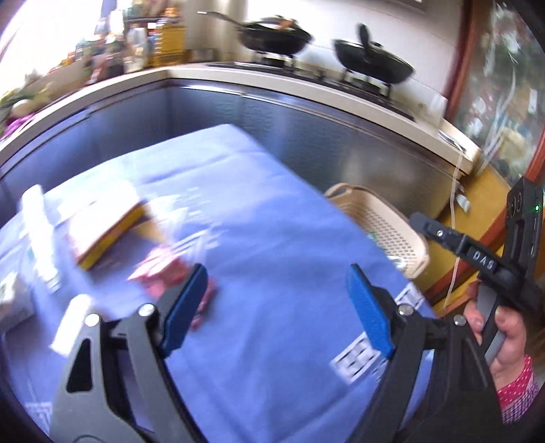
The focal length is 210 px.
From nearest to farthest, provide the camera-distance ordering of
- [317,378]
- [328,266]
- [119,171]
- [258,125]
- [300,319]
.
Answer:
[317,378], [300,319], [328,266], [119,171], [258,125]

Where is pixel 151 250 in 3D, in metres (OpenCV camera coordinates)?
(-0.143, 0.040, 0.207)

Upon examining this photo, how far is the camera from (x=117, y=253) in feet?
0.643

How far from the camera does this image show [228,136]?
39.6cm

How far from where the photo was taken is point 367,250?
258mm

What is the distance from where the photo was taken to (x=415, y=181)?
1.719 ft

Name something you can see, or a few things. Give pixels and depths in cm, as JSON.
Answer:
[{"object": "blue cloth", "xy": [273, 218], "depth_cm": 26.2}, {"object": "pink wrapper", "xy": [164, 276], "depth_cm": 17.2}]

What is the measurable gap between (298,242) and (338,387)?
0.567 ft

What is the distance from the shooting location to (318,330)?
189mm

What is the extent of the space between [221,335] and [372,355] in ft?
0.527

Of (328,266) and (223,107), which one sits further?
(223,107)

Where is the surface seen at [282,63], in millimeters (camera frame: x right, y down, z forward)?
(28, -624, 701)

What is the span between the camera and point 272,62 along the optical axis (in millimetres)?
685

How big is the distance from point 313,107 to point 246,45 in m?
0.428

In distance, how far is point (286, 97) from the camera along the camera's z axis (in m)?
0.556

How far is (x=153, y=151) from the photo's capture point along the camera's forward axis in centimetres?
34.0

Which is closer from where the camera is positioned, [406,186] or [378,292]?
[378,292]

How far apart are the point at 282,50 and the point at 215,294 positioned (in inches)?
33.62
